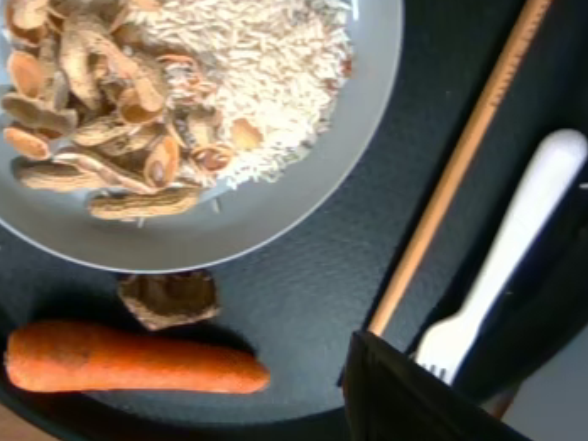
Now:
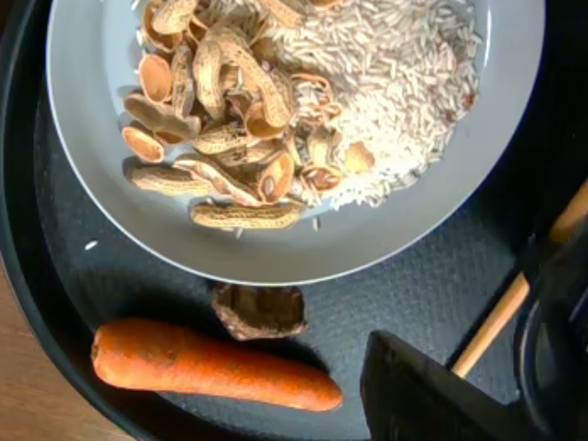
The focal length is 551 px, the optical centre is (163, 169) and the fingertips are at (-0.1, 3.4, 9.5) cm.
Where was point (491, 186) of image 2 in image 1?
[377, 149]
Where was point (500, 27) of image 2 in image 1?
out of view
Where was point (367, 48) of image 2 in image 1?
[232, 23]
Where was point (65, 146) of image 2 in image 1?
out of view
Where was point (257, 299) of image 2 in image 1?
[166, 287]
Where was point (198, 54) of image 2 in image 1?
[62, 46]
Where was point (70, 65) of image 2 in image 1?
out of view
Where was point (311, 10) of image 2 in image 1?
out of view
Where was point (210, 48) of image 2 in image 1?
[71, 38]
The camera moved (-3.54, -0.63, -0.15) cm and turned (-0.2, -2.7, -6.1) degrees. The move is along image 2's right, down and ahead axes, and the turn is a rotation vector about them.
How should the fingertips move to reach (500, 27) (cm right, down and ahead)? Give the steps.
In image 1: out of view, so can't triangulate
Estimated depth ≈ 21.3 cm
Right of the camera ≈ 13.2 cm
Down from the camera ≈ -5.5 cm
From the fingertips = (right, down, depth) − fingertips = (13.2, -5.5, 21.3) − (-0.1, 3.4, 9.5) = (13.3, -8.9, 11.8) cm
Between the fingers? no
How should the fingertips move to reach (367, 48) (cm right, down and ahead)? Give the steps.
In image 1: (232, 23)
Lens distortion: small
Corrected for the turn = (232, 23) rotated by (0.2, 2.7, 6.1) degrees = (274, 29)
Shift in x = 274 − 367 = -93 px
Pixels from centre = 274 − 163 = 111 px
Depth = (focal length × move right − pixels from centre × move ahead) / shift = (551 × (-3.54) − 111 × (-0.15)) / (-93) = (-1950.54 − (-16.65)) / (-93) = -1933.89 / (-93) = 20.8 cm
Right of the camera = (x − centre x) × depth / focal length = (367 − 163) × 20.8 / 551 = 7.7 cm
Down from the camera = (y − centre y) × depth / focal length = (48 − 169) × 20.8 / 551 = -4.6 cm
From the fingertips = (right, down, depth) − fingertips = (7.7, -4.6, 20.8) − (-0.1, 3.4, 9.5) = (7.8, -8.0, 11.3) cm
Between the fingers? no
